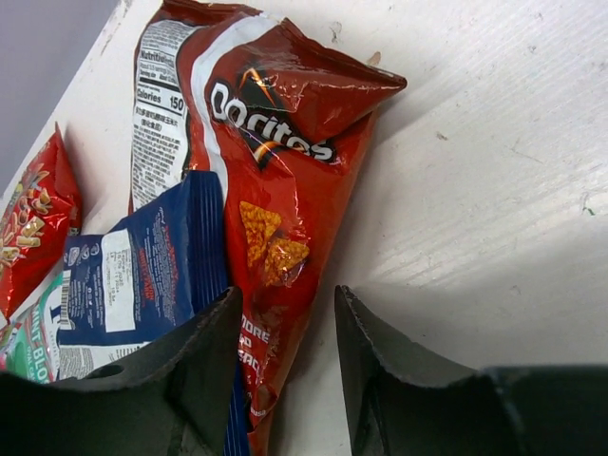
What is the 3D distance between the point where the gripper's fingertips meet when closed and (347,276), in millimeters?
28

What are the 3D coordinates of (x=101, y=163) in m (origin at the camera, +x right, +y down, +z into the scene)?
(-0.173, -0.056, 0.304)

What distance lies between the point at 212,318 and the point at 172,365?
3.2cm

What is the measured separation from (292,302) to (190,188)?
0.231ft

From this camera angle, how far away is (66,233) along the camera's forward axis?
305 mm

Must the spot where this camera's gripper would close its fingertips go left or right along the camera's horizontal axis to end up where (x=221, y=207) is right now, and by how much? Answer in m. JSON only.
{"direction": "left", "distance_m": 0.033}

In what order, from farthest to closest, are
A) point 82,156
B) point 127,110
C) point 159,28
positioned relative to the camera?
1. point 82,156
2. point 127,110
3. point 159,28

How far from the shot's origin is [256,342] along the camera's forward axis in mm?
153

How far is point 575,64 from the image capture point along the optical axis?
11.5 centimetres

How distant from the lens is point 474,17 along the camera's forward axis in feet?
0.440

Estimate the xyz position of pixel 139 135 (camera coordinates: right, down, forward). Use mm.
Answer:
(-95, -53, 203)

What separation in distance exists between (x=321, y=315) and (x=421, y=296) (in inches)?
1.85

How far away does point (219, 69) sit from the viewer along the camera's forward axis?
0.140 m

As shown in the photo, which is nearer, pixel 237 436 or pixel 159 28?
pixel 237 436

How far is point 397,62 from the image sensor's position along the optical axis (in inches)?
5.97

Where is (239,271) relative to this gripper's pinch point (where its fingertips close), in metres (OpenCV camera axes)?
(-0.023, -0.006, 0.018)

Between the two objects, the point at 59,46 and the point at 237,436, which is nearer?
the point at 237,436

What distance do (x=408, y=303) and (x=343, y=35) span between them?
12.2cm

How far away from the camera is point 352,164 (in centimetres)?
13.9

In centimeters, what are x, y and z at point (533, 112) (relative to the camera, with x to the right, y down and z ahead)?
(7.4, -3.9, 12.2)

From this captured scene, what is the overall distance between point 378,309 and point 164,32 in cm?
16.5

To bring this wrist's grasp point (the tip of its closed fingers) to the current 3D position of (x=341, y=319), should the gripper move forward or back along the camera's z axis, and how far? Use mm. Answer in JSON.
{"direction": "back", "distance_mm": 43}

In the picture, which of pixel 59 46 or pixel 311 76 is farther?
pixel 59 46

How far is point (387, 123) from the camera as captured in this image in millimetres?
153

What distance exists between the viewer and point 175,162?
0.188 metres

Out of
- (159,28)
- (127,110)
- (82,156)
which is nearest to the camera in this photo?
(159,28)

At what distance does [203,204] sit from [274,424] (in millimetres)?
111
